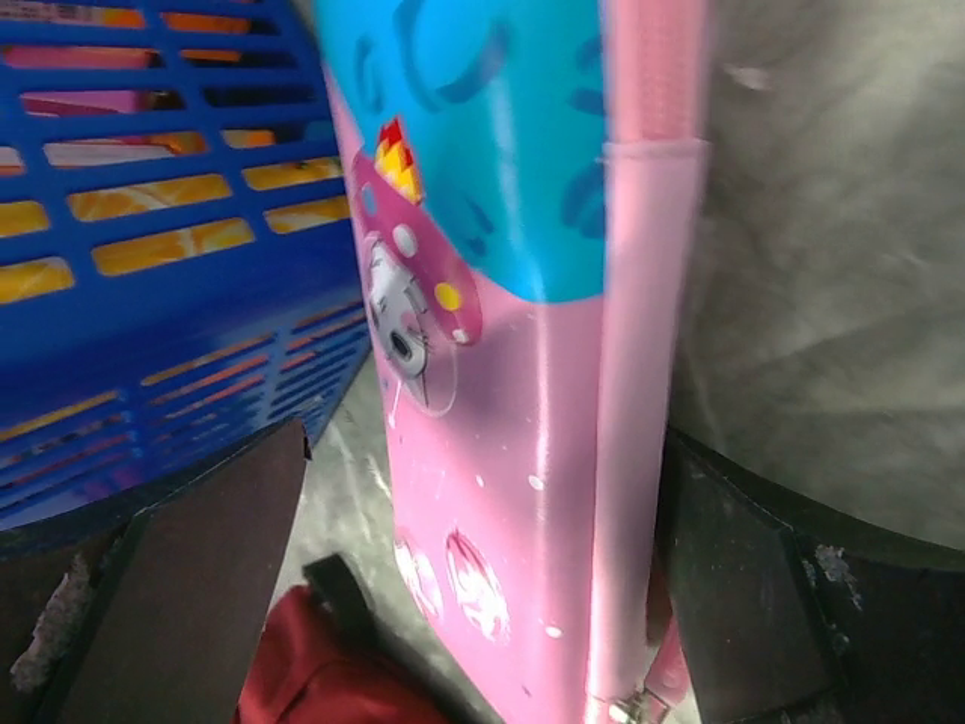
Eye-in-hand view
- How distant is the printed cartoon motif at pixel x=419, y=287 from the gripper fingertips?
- 4.2 cm
